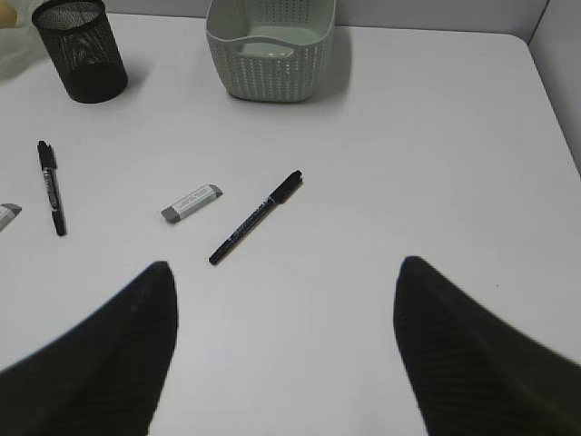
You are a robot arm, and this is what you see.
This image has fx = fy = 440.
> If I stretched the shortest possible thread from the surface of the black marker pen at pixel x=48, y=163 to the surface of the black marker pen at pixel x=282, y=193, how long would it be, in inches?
approximately 5.4 in
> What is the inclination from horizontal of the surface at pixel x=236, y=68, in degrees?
approximately 83 degrees
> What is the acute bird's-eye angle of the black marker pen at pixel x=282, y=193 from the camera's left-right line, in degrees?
approximately 43 degrees
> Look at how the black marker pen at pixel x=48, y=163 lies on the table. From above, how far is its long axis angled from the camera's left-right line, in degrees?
approximately 65 degrees
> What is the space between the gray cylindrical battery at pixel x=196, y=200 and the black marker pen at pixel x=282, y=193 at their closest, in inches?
approximately 1.5 in
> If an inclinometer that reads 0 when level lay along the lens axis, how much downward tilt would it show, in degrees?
approximately 54 degrees
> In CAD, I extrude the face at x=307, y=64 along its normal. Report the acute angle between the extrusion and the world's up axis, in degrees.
approximately 82 degrees
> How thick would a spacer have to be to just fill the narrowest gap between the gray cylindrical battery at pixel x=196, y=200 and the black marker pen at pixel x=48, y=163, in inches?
approximately 3.7 in
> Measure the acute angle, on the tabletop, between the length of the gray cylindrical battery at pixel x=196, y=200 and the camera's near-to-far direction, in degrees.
approximately 50 degrees
